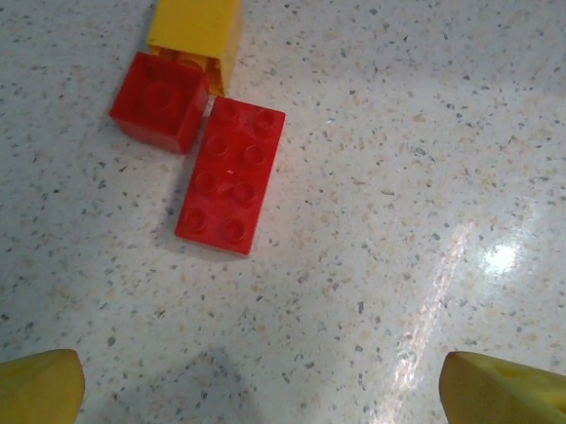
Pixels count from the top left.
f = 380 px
- In normalised coordinates running from -1 at the left edge to +1 at the right edge, is the yellow brick near (195, 35)'s horizontal coordinate positive or negative?
- Negative.
- Which way should the gripper move sideways to bump into the red two-by-two brick near (158, 100), right or left, from the camera's view?
- Left.
- Hand placement for shoving the red two-by-two brick near (158, 100) toward the gripper: left or right side of it, from the camera's view?
- Left.
- If you swept your gaze across the photo from one side edge to the other, which edge, right or left, should you start from to reach the yellow brick near (195, 35) as late as possible?
- Right.
